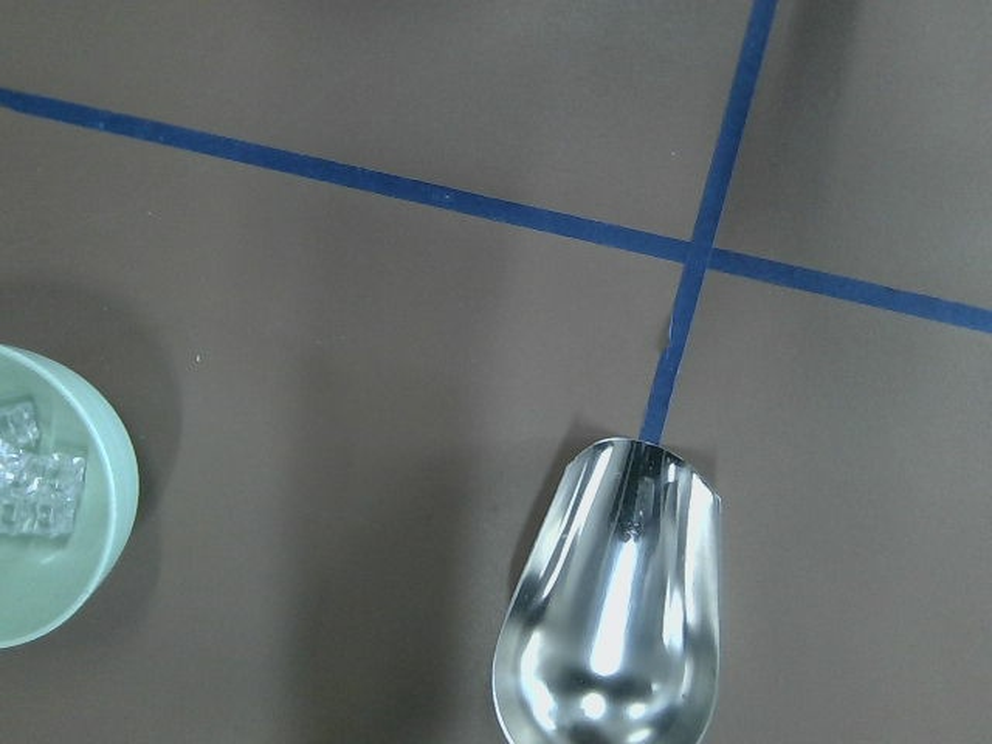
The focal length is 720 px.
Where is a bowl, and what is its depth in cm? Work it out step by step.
Pixel: (86, 582)
Edge pixels: (69, 369), (69, 619)
Size in the image = 619 − 369 = 250 px
Physical size ≈ 10.9 cm
Depth = focal length × physical size / size in the image = 720 × 10.9 / 250 = 31.4 cm
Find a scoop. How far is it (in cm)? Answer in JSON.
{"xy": [613, 636], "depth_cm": 31.7}
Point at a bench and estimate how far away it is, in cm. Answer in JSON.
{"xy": [343, 310], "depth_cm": 34.1}
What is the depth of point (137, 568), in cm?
36.0
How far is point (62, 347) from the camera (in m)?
0.353
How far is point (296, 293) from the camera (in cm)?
34.2
